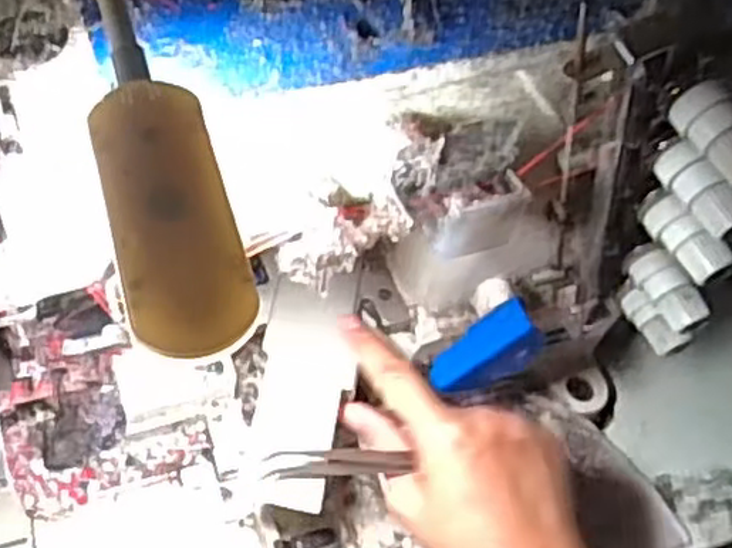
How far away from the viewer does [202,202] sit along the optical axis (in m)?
0.230

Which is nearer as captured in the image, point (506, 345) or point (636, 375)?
point (506, 345)

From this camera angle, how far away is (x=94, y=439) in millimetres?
499

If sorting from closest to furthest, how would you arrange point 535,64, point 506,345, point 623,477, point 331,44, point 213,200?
point 213,200 → point 331,44 → point 535,64 → point 506,345 → point 623,477

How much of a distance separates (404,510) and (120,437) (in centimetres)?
16.9

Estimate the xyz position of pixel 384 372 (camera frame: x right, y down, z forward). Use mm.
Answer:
(8, 48, 453)

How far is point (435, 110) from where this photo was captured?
1.127 ft

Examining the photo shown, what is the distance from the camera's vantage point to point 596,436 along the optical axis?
23.07 inches

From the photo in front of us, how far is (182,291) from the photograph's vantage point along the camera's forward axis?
21.9cm

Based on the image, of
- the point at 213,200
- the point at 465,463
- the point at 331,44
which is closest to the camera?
the point at 213,200

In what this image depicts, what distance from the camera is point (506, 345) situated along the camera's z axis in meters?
0.466

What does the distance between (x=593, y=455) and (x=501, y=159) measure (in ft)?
0.985

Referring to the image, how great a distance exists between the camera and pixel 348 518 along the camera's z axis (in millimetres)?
520

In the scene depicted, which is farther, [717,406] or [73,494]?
[717,406]

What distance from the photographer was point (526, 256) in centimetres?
47.2

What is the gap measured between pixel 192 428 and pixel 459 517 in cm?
17.5

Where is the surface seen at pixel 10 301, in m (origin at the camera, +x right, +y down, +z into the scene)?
(-0.151, 0.012, 0.368)

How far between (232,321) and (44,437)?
317 millimetres

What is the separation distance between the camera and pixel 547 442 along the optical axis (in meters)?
0.444

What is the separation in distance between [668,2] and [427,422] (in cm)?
21.7

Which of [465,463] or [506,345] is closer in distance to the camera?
[465,463]

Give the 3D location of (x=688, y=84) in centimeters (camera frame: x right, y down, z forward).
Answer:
(10.7, -6.5, 32.1)

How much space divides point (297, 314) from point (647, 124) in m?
0.203
